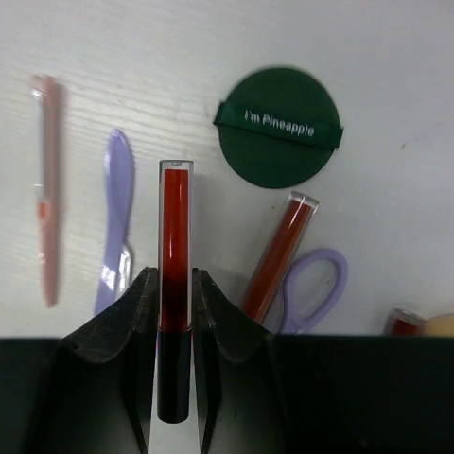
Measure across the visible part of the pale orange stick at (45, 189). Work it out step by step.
True size ≈ 10.6 cm
Endpoints: (45, 76), (45, 301)
Size in the image = 301 - 76 = 225 px
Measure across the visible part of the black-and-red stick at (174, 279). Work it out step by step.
True size ≈ 9.7 cm
Endpoints: (172, 423), (177, 160)
Size in the image = √((177 - 172)² + (423 - 160)²) = 263 px
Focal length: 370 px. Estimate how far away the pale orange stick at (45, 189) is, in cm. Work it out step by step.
Distance from the camera = focal length · true size / size in the image = 370 · 10.6 / 225 = 17.4 cm
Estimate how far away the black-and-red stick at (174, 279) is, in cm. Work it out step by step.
Distance from the camera = focal length · true size / size in the image = 370 · 9.7 / 263 = 13.6 cm
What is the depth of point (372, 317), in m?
0.17
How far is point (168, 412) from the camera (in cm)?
13.6
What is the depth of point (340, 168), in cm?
16.6
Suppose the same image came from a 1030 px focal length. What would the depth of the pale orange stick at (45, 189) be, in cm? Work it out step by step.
Distance from the camera = focal length · true size / size in the image = 1030 · 10.6 / 225 = 48.5 cm
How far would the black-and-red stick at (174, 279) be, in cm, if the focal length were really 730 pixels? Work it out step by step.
Distance from the camera = focal length · true size / size in the image = 730 · 9.7 / 263 = 26.9 cm
